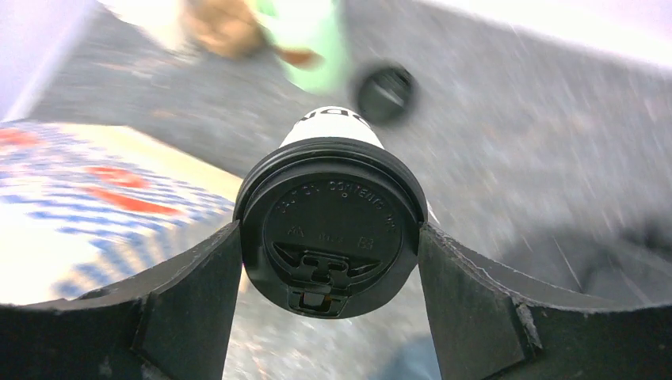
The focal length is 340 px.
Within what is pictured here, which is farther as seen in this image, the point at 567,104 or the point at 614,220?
the point at 567,104

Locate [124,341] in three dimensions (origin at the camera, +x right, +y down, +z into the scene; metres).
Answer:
(-0.039, 0.028, 0.062)

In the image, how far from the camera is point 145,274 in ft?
0.291

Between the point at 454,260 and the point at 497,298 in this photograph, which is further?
the point at 454,260

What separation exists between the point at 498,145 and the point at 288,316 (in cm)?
38.3

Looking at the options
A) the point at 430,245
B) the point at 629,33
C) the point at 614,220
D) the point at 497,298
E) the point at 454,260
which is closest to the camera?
the point at 497,298

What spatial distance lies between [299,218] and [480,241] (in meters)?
0.386

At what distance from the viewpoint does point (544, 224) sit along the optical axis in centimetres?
45.3

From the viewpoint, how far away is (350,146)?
0.445 feet

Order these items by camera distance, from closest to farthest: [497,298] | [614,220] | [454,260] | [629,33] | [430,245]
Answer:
1. [497,298]
2. [454,260]
3. [430,245]
4. [614,220]
5. [629,33]

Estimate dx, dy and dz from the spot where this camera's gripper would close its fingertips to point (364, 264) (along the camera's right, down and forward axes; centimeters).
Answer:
(1.5, 1.6, 0.3)

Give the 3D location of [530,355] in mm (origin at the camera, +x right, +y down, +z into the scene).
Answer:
(36, 31, 63)

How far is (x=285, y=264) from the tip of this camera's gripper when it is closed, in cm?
2.6

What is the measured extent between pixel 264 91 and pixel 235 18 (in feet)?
0.445

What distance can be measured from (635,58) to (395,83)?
0.347 meters

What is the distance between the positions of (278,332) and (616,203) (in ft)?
1.584

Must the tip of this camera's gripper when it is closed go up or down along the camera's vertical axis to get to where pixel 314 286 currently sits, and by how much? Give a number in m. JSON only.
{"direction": "down", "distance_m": 0.027}

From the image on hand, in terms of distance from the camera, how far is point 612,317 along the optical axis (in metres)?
0.044

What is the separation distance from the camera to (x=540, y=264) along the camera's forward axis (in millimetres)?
412

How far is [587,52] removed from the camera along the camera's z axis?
19.87 inches

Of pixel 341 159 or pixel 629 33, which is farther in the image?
pixel 629 33

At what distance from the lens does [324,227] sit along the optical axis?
0.472 feet

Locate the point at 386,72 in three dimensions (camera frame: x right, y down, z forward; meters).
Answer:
(0.078, -0.178, 0.513)

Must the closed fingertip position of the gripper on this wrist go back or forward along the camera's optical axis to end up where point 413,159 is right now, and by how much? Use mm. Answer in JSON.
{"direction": "forward", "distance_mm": 354}

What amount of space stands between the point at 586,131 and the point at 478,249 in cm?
22.9

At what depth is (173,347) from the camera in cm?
8.1

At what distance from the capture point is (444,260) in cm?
10.9
